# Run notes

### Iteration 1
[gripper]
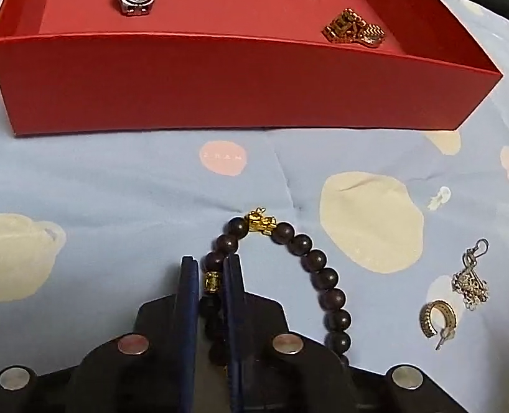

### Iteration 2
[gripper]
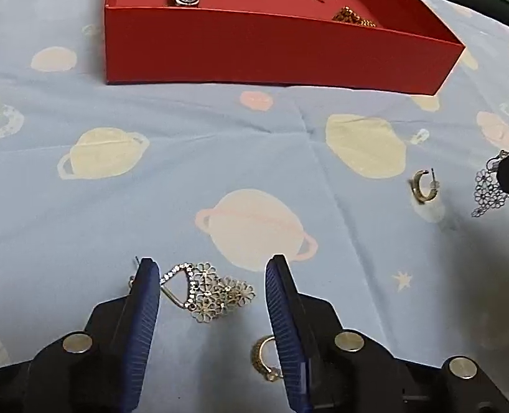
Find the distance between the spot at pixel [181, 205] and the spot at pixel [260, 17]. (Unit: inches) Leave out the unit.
4.1
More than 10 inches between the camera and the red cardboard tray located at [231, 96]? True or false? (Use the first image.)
False.
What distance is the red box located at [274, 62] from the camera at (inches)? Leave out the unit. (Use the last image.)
8.3
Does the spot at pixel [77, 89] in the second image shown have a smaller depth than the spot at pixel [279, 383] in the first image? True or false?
False.
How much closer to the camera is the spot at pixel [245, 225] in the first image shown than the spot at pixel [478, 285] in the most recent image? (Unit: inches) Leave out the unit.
1.7
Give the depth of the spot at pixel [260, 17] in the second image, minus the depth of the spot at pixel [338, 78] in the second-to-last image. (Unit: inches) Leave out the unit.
1.4
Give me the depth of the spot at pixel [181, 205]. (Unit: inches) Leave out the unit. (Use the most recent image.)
6.6
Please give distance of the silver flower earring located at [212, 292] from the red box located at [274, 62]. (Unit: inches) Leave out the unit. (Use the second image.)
5.3
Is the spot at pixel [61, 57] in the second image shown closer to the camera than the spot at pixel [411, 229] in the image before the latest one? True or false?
False.
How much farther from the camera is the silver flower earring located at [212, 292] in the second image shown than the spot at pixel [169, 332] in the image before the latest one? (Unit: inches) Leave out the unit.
2.5
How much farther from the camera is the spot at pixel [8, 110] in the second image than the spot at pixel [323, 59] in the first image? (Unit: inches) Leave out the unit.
1.4
